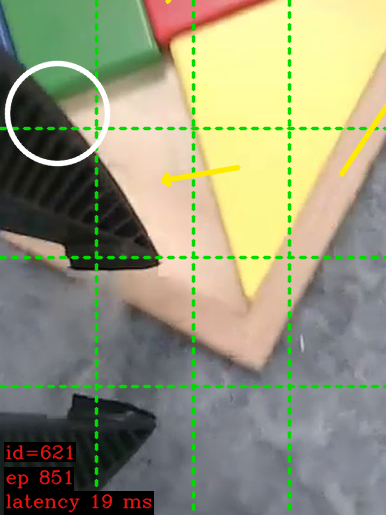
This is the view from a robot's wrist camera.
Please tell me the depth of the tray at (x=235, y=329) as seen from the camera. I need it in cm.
15.6
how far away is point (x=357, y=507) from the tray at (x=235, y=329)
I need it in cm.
5.9
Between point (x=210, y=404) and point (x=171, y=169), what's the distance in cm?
6.6
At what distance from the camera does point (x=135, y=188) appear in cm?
16.2
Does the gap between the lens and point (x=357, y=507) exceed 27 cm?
No
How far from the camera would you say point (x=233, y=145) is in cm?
15.4
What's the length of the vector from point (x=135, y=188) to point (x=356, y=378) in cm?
8.0
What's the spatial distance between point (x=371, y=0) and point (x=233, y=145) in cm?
4.9
